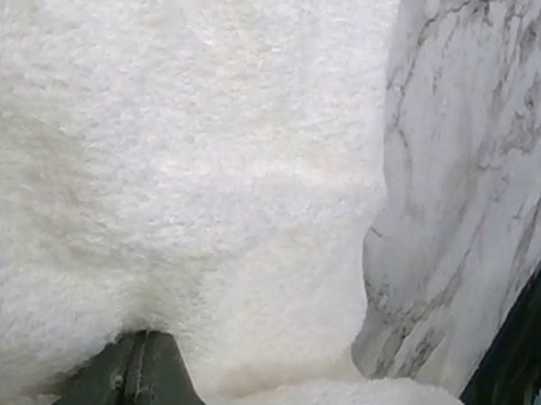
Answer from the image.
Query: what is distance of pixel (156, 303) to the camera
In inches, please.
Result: 5.5 inches
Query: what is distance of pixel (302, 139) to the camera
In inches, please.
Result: 6.7 inches
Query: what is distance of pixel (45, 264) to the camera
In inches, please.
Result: 4.5 inches
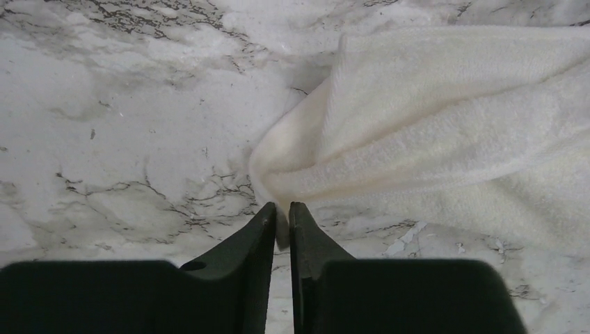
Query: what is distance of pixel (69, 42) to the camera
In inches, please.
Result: 6.1 inches
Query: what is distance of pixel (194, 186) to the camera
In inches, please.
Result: 7.0 inches
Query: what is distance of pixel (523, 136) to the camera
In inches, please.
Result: 5.2 inches
